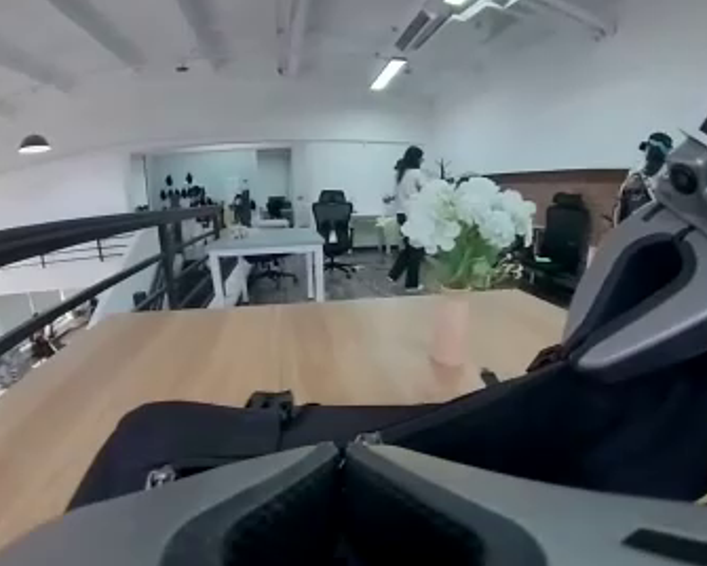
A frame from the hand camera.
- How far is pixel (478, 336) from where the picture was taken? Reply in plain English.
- The z-distance from the camera to pixel (478, 336) is 603 millimeters.
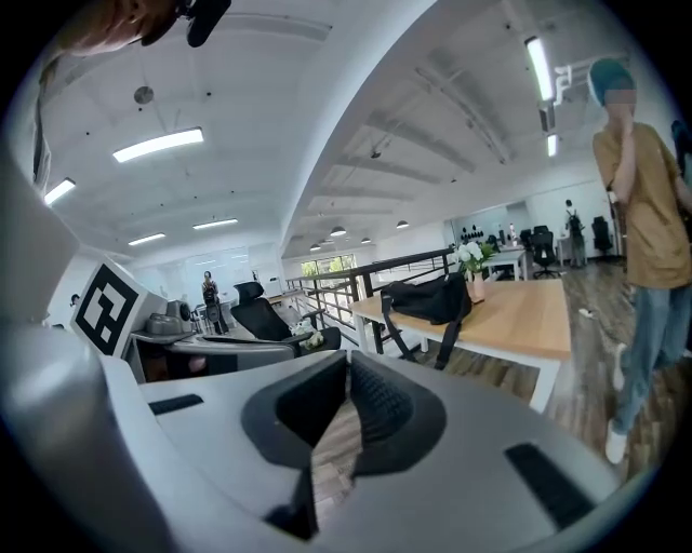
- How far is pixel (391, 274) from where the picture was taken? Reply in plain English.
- The z-distance from the camera to pixel (391, 274) is 6842 millimeters.
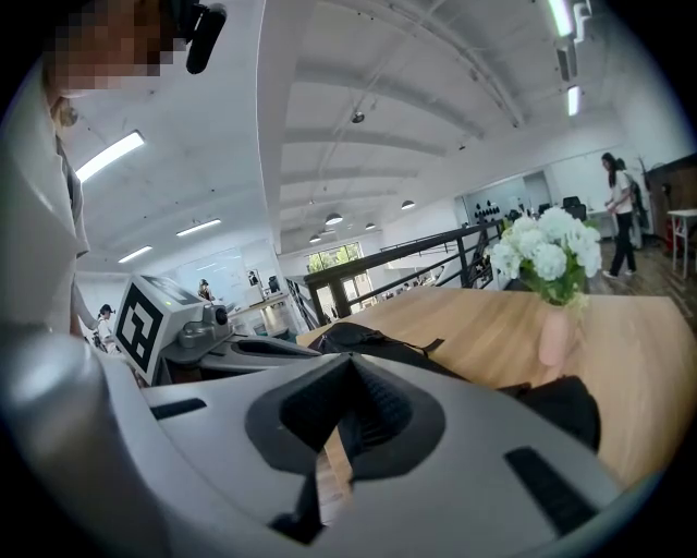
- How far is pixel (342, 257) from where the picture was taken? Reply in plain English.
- The z-distance from the camera to pixel (342, 257) is 6140 millimeters.
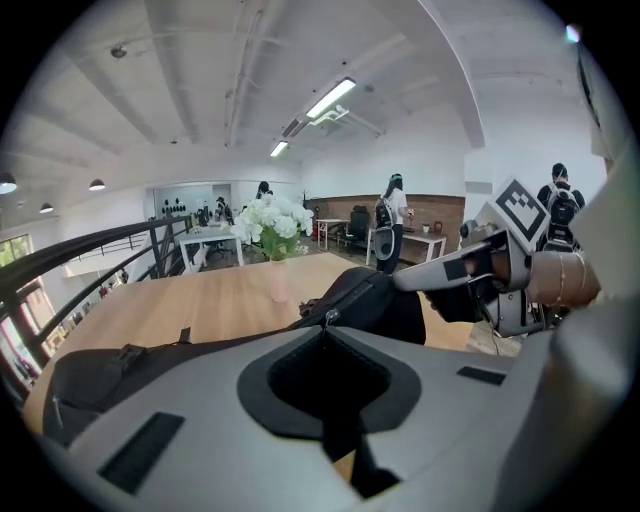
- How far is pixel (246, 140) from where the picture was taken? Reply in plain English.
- The z-distance from the camera to pixel (246, 140) is 3852 millimeters.
